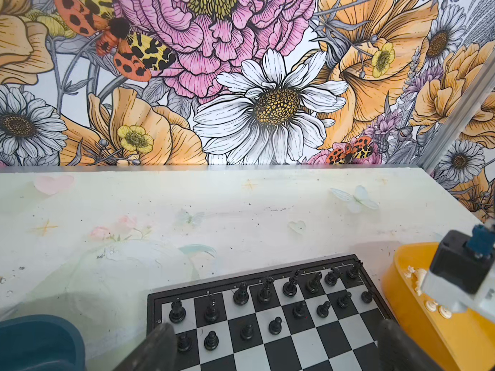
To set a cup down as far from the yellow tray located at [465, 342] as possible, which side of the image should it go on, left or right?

Left

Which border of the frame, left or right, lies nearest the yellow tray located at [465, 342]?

Right

